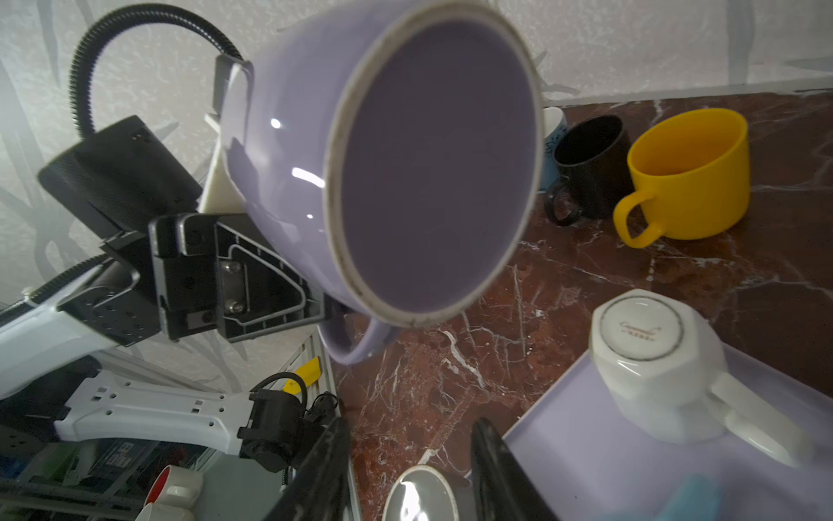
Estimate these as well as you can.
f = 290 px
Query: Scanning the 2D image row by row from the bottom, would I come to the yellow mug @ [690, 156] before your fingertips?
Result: No.
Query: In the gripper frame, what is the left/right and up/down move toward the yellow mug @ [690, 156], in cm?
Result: Shift 30.6 cm right and 4.2 cm up.
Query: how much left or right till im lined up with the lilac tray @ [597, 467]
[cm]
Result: Probably 17.3 cm right.
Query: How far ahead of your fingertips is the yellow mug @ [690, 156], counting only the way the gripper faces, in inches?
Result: 10.2 in more.
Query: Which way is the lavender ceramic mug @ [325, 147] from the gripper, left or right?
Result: Left, judging by the image.
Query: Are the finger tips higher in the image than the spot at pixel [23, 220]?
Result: No.
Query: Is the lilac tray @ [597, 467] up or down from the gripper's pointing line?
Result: You'd move down.
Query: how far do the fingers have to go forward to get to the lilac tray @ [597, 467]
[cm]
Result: Estimated 9.2 cm.
